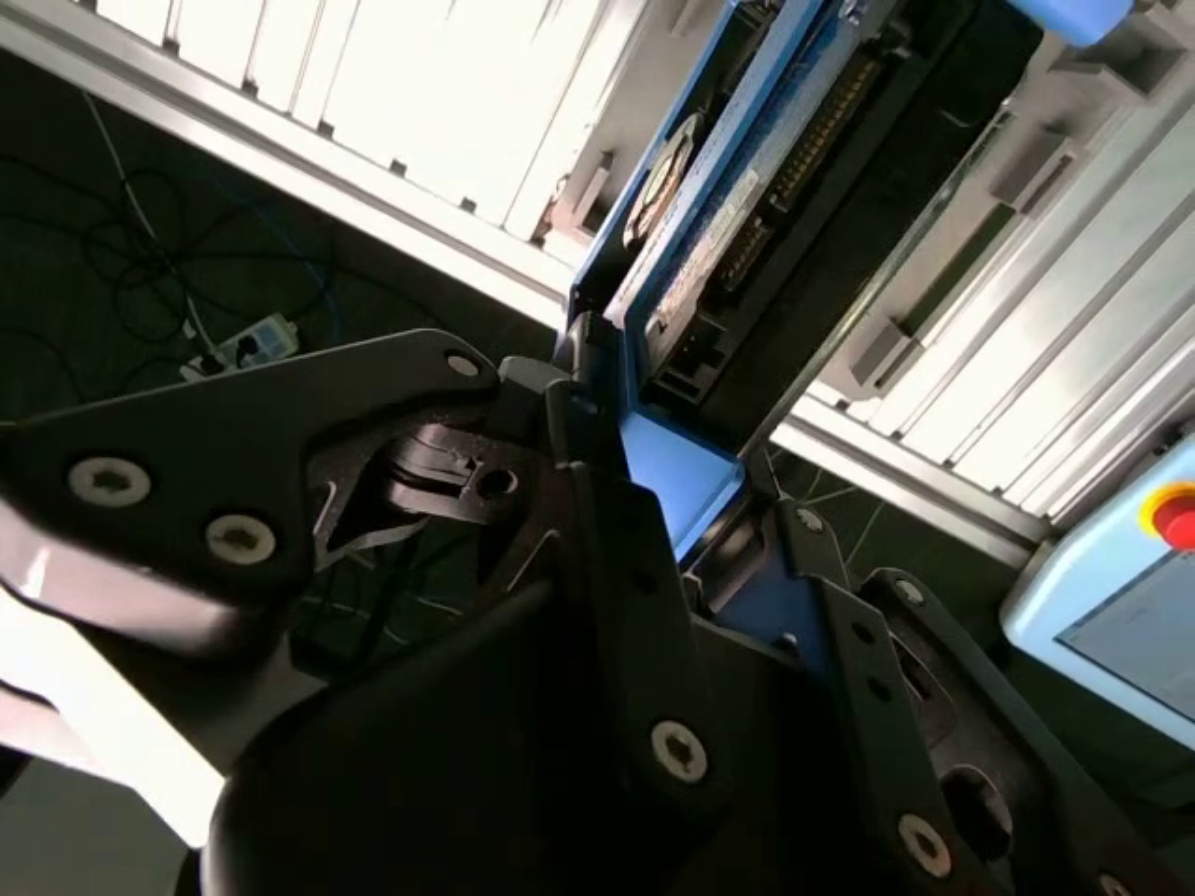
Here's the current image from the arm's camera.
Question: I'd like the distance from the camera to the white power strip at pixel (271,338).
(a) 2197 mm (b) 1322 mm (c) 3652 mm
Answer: (b) 1322 mm

